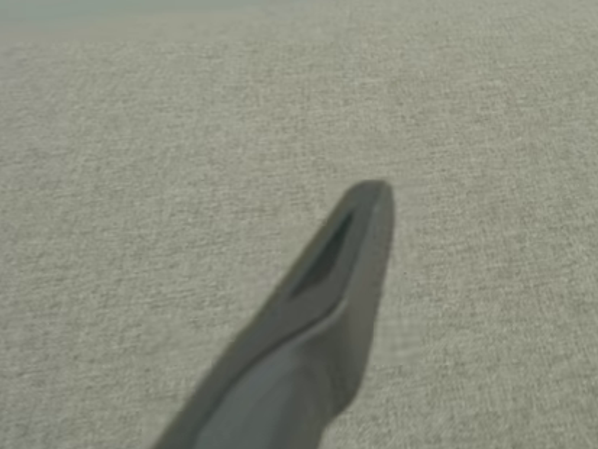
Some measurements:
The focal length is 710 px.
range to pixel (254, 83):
31.9 cm.
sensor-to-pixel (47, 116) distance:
32.4 cm.
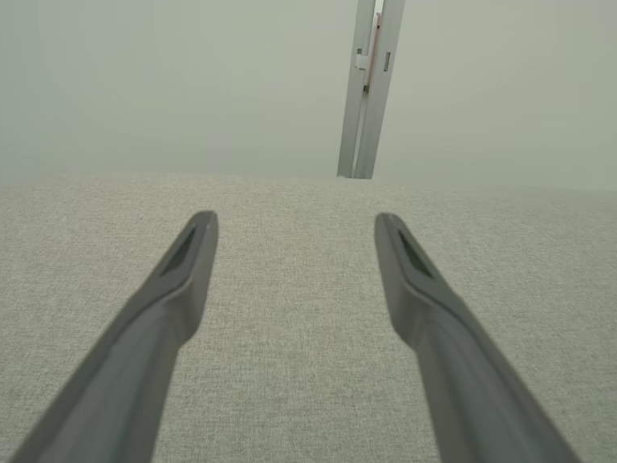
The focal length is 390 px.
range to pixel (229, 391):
23.7 cm.
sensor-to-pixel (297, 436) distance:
22.2 cm.
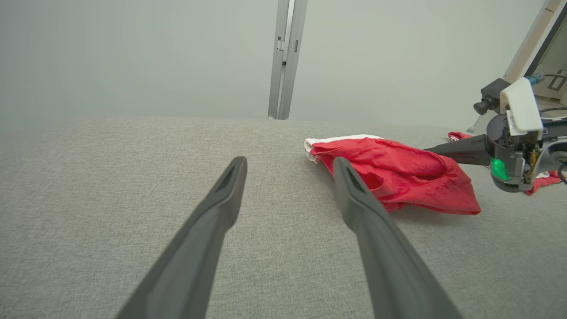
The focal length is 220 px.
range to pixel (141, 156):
29.4 cm.
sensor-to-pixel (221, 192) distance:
8.1 cm.
